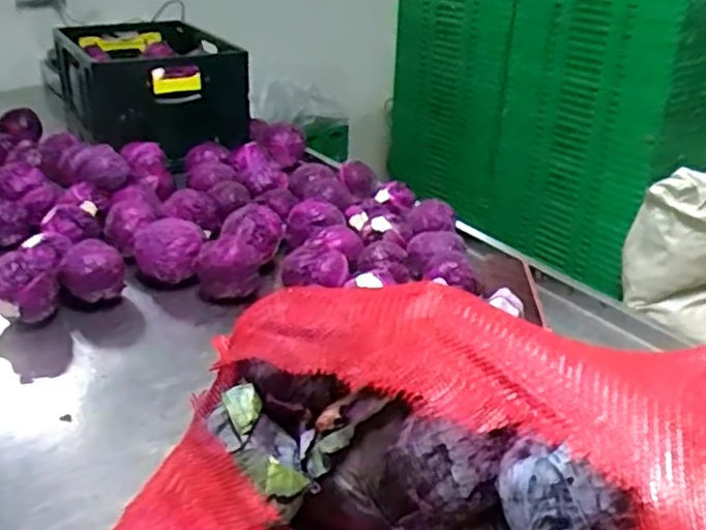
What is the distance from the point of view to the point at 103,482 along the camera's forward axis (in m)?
0.860

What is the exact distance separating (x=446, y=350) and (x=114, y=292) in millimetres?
684

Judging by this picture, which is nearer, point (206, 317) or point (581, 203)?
point (206, 317)

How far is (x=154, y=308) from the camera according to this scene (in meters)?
1.225

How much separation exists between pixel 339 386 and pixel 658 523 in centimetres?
34.1

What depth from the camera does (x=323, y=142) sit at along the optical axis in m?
2.812

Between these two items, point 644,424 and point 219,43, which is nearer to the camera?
point 644,424

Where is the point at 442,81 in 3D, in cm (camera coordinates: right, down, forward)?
(32.9, -67.5, 263.5)

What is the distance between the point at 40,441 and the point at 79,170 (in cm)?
61.3

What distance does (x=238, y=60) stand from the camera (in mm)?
1612

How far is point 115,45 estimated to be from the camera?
1773 millimetres

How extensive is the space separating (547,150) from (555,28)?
38.9 centimetres

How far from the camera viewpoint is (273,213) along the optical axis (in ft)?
4.352

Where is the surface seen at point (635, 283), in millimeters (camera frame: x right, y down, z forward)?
(807, 52, 2052)

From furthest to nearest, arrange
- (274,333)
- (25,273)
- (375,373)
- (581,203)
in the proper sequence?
(581,203) → (25,273) → (274,333) → (375,373)

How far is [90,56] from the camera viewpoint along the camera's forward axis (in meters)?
1.529

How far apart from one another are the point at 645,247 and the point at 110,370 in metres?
1.526

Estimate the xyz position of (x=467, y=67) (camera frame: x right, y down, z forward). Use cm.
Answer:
(39.7, -68.4, 248.9)

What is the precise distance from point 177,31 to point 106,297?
99.9 cm

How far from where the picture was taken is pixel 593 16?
2118 mm

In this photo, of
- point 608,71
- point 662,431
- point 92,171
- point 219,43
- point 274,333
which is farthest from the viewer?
point 608,71

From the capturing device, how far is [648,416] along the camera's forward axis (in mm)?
593

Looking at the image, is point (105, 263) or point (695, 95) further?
point (695, 95)
